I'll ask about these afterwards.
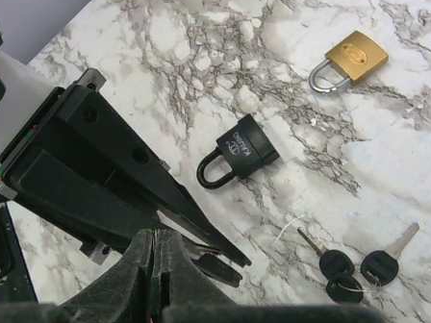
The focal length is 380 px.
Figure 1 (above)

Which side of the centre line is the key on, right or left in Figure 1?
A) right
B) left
A
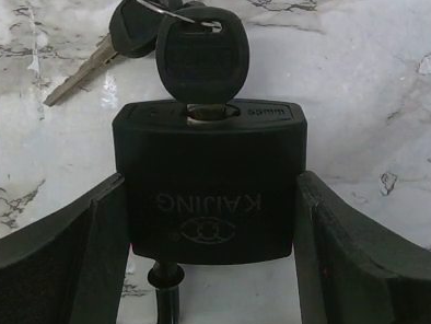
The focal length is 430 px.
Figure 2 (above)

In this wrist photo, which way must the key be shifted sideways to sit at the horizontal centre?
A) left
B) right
B
